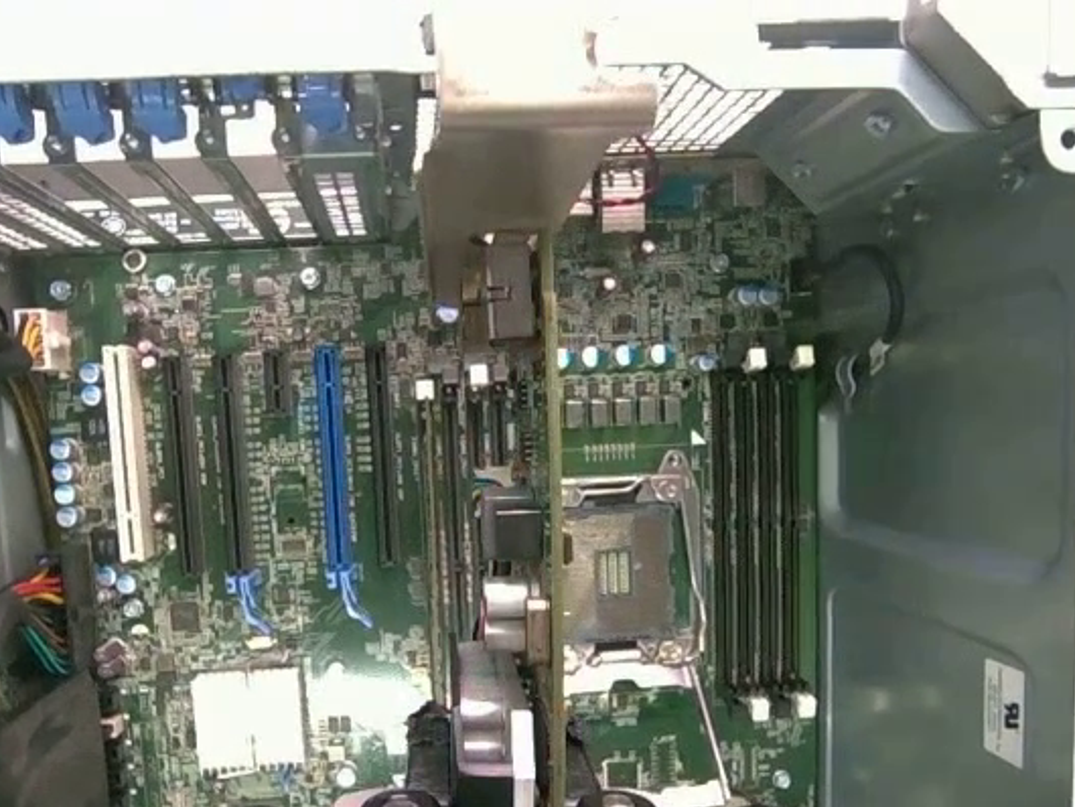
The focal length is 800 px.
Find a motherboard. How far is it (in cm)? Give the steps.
Position in the image: (282, 436)
Edge pixels: (84, 539), (813, 495)
Span in the image = √((813 − 84)² + (539 − 495)²) = 730 px
Real span ≈ 30.9 cm
Distance from the camera = focal length × real span / span in the image = 800 × 30.9 / 730 = 33.9 cm
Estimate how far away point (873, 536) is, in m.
0.308
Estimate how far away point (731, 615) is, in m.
0.346
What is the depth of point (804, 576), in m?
0.347
